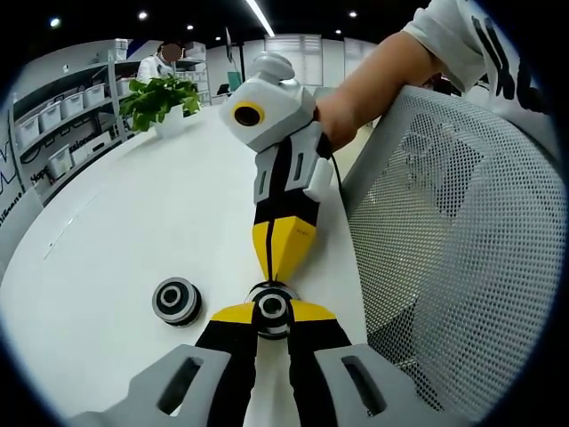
Prompt: camera distance: the surface at (303, 118) less than the surface at (388, 142)? Reply YES or NO.
Response: YES

Prompt: Is the surface at (313, 266) in excess of 7 cm from the lens? Reply YES or NO.
Response: YES

Prompt: How far is the wheel @ (272, 305) from where the picture was taken? Report lengths in cm. Digits only.
Response: 12.3

Prompt: What's the straight distance from the wheel @ (272, 305) over to the surface at (261, 341)? Report lengths in cm. Digits only.
Response: 3.1

Prompt: I'd like to know the distance between the surface at (156, 338) and the surface at (285, 275). Report lengths in cm. Digits only.
Response: 12.7

Prompt: Camera-to-surface at (285, 275) range? Report lengths in cm. Digits only.
Response: 13.1

Prompt: Camera distance of the surface at (156, 338)? Report lengths in cm. Digits only.
Response: 10.8

Prompt: Is the surface at (307, 227) at less than 8 cm from the camera? Reply YES or NO.
Response: NO

